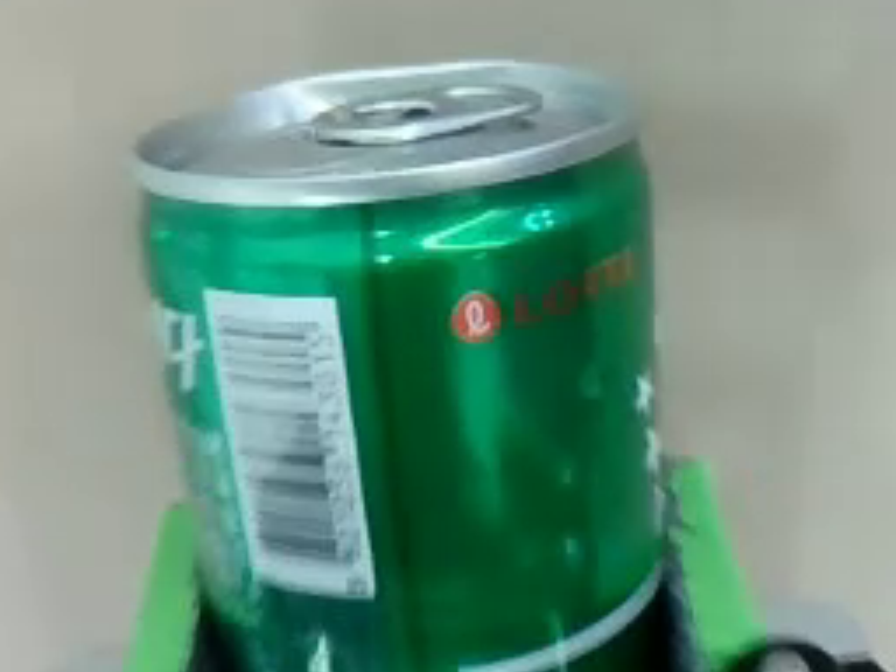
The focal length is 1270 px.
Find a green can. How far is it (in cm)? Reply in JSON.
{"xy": [400, 260], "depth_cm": 11.7}
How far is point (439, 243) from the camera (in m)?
0.117
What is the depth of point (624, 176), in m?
0.127
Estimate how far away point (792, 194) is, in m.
0.177
